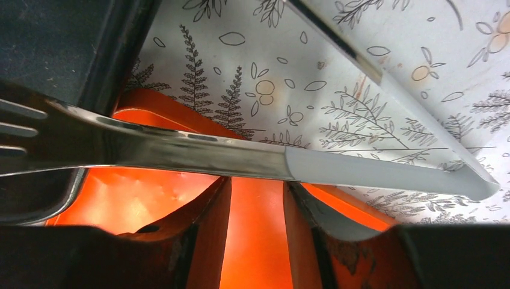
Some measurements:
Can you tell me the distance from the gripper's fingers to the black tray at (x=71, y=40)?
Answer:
4.1in
